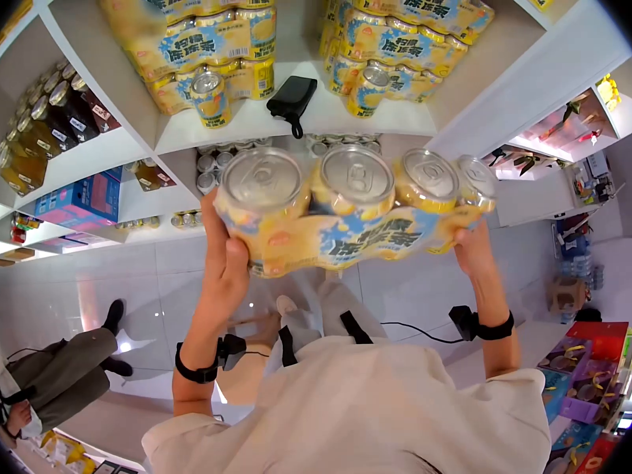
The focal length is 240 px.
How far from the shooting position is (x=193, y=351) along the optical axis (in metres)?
0.233

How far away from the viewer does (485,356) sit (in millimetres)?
292

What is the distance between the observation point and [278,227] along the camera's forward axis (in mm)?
152

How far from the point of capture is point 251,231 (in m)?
0.147

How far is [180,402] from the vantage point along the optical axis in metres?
0.259

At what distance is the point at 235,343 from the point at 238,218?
0.764ft

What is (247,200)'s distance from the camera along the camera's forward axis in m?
0.142

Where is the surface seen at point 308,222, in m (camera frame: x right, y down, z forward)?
(-0.005, -0.010, 0.160)

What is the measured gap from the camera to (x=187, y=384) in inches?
10.43

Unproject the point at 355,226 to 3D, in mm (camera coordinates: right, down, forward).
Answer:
(27, -7, 166)

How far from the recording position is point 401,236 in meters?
0.205

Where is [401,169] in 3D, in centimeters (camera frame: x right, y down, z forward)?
(6.7, -5.3, 17.8)

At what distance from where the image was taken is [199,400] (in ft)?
0.899
